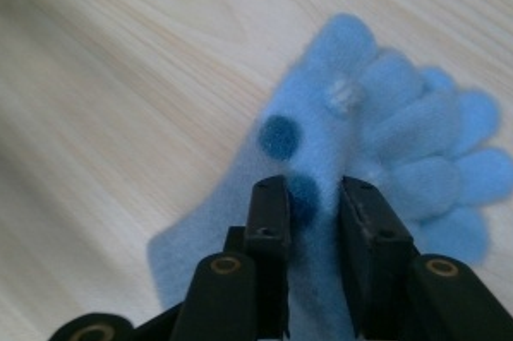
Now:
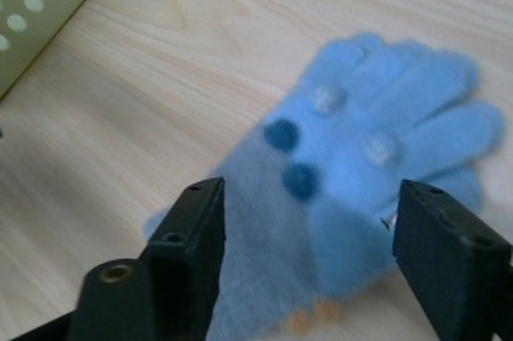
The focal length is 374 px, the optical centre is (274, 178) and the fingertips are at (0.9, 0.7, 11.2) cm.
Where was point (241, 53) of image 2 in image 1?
[246, 40]
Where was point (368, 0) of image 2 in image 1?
[394, 7]
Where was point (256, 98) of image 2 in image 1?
[260, 97]
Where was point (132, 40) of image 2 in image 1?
out of view
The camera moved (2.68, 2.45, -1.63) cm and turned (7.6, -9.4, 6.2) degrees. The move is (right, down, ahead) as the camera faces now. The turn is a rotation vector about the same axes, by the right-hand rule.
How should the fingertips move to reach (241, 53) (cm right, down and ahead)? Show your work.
Same point in image 1: (246, 40)
Lens distortion: small
Without the rotation = (246, 40) rotated by (-7.6, 9.4, -6.2) degrees = (296, 95)
Shift in x = 296 - 241 = 55 px
Pixels from centre = 296 - 274 = 22 px
Depth = (focal length * move right - pixels from centre * move ahead) / shift = (374 * 2.68 - 22 * (-1.63)) / 55 = (1002.32 - (-35.86)) / 55 = 1038.18 / 55 = 18.9 cm
Right of the camera = (x - centre x) * depth / focal length = (241 - 274) * 18.9 / 374 = -1.7 cm
Down from the camera = (y - centre y) * depth / focal length = (53 - 178) * 18.9 / 374 = -6.3 cm
From the fingertips = (right, down, depth) - fingertips = (-1.7, -6.3, 18.9) - (0.9, 0.7, 11.2) = (-2.6, -7.0, 7.7) cm
Between the fingers? no
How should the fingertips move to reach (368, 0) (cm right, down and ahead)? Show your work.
Same point in image 1: (394, 7)
Lens distortion: small
Without the rotation = (394, 7) rotated by (-7.6, 9.4, -6.2) degrees = (440, 40)
Shift in x = 440 - 368 = 72 px
Pixels from centre = 440 - 274 = 166 px
Depth = (focal length * move right - pixels from centre * move ahead) / shift = (374 * 2.68 - 166 * (-1.63)) / 72 = (1002.32 - (-270.58)) / 72 = 1272.9 / 72 = 17.7 cm
Right of the camera = (x - centre x) * depth / focal length = (368 - 274) * 17.7 / 374 = 4.4 cm
Down from the camera = (y - centre y) * depth / focal length = (0 - 178) * 17.7 / 374 = -8.4 cm
From the fingertips = (right, down, depth) - fingertips = (4.4, -8.4, 17.7) - (0.9, 0.7, 11.2) = (3.5, -9.1, 6.5) cm
Between the fingers? no
